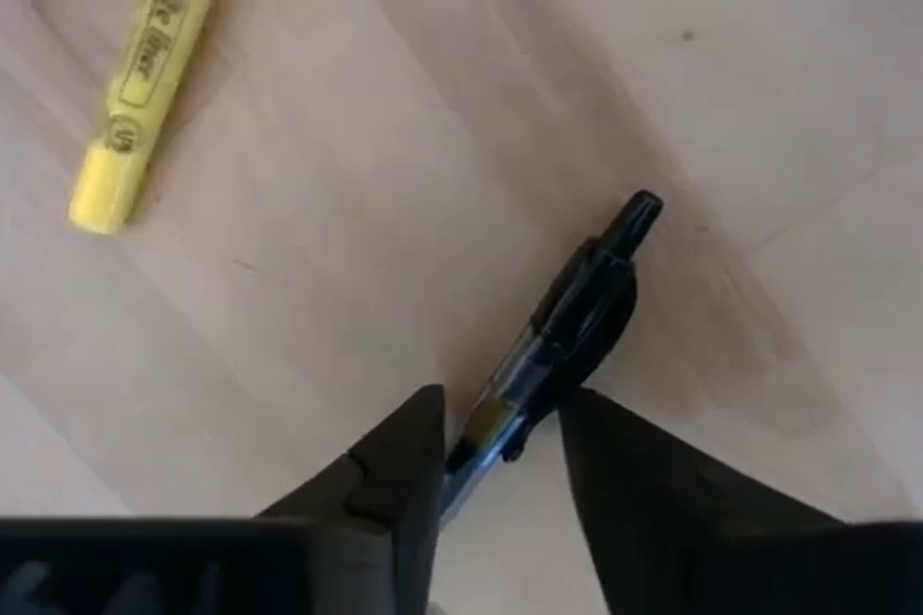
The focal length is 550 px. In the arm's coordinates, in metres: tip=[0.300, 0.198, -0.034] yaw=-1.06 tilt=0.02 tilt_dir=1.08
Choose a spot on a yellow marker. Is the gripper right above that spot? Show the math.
Yellow marker: pixel (144, 113)
Where the gripper would land: (504, 403)
Offset right in the picture ≈ -0.066 m
Offset up in the picture ≈ 0.054 m
Picture right, in the arm's axes = (cos(yaw), sin(yaw)) = (cos(-1.06), sin(-1.06)) = (0.489, -0.872)
Picture up, in the arm's axes = (-sin(yaw), cos(yaw)) = (0.872, 0.489)
Move = offset right × picture right + offset up × picture up = -0.066 × (0.489, -0.872) + 0.054 × (0.872, 0.489) = (0.015, 0.084) m
New position = tip + move = (0.300, 0.198) + (0.015, 0.084) = (0.315, 0.282) m
Length of the move = √(0.015² + 0.084²) = 0.085 m
Lined up (within 0.02 m)? 0.085 ≥ 0.02, so no
